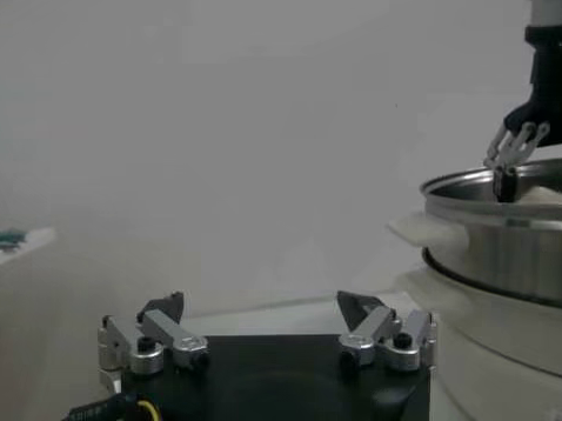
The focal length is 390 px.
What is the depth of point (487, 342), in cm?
32.3
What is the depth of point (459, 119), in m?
0.648
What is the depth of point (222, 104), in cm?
66.0
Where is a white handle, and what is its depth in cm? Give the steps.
Position in the image: (425, 231)
Edge pixels: (394, 220), (466, 245)
Apparent span = √((466 − 394)² + (245 − 220)²) = 76 px
Actual span ≈ 7.1 cm
Depth = focal length × actual span / apparent span = 390 × 7.1 / 76 = 36.4 cm
